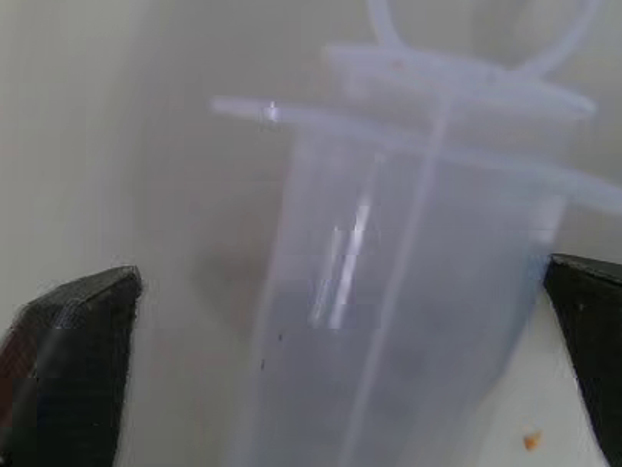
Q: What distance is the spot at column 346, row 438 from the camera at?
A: It's about 87 mm away.
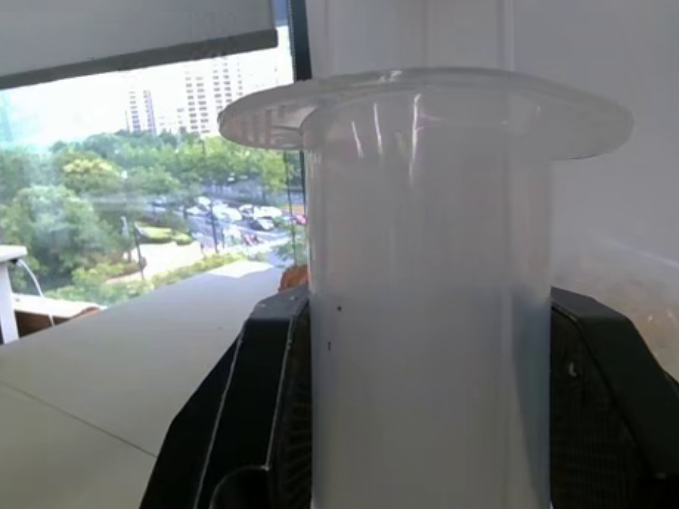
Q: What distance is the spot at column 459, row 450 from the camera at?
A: It's about 77 mm away.
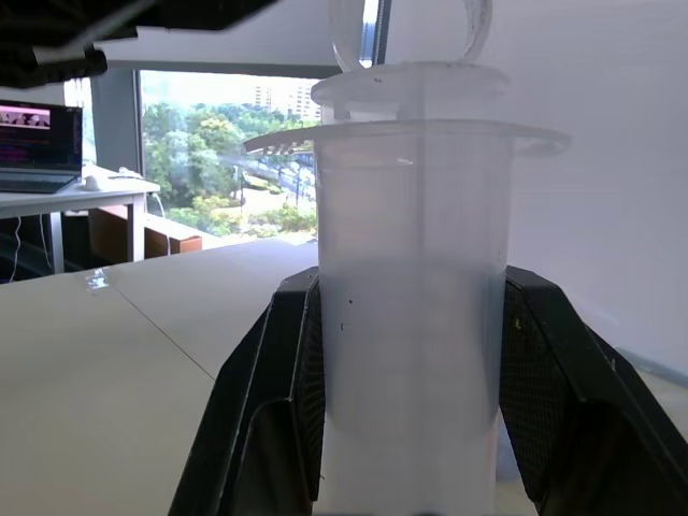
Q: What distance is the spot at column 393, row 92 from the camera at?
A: It's about 74 mm away.
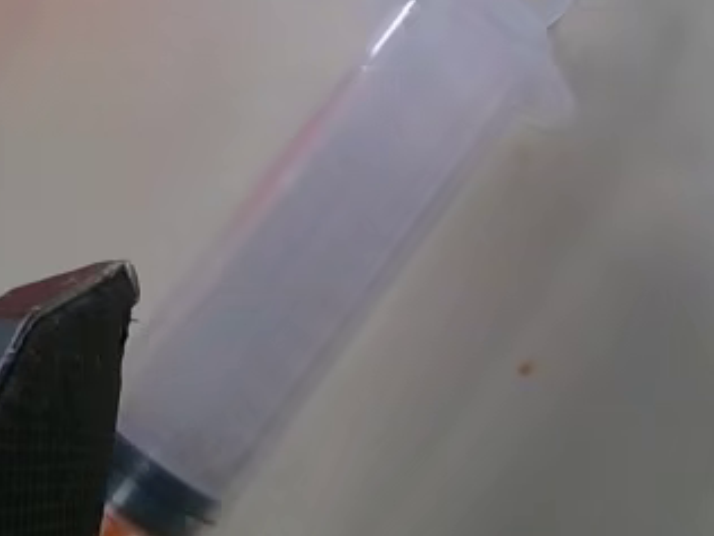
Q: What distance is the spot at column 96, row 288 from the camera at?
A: It's about 86 mm away.
